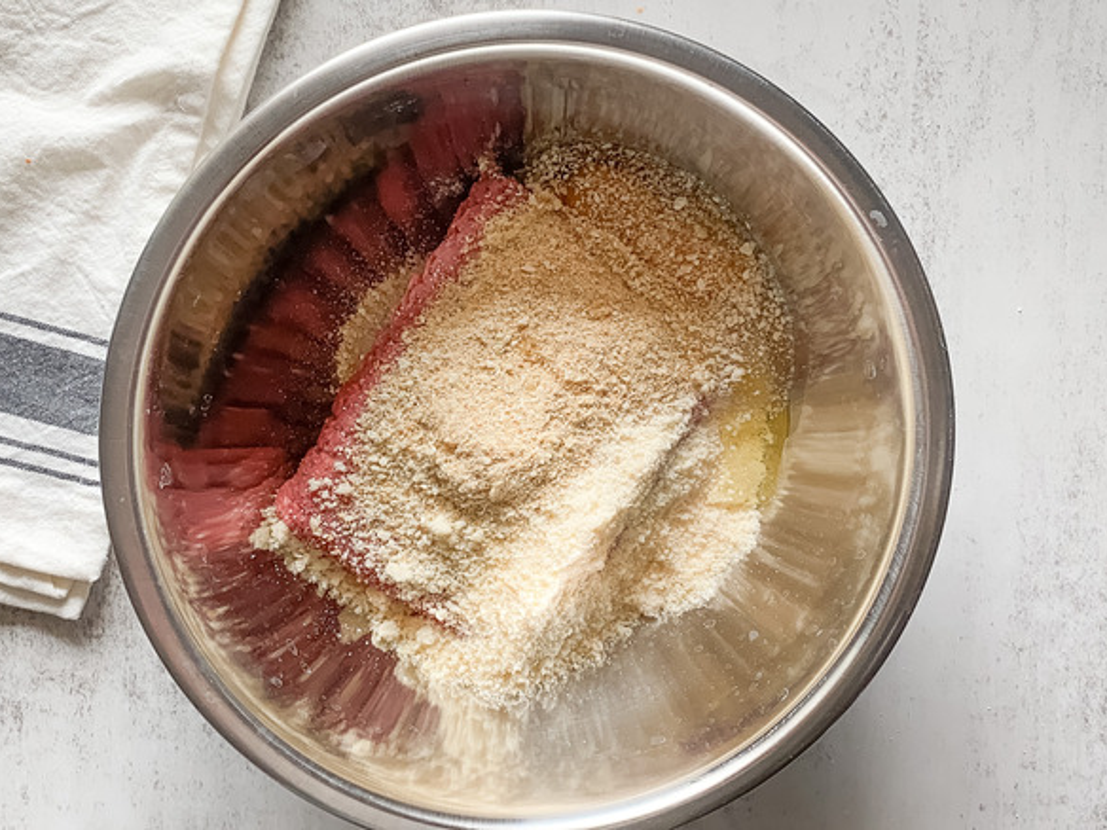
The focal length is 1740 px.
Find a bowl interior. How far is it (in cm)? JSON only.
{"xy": [666, 667], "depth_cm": 55.4}
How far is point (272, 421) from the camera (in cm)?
55.9
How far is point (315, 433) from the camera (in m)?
0.565
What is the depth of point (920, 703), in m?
0.585
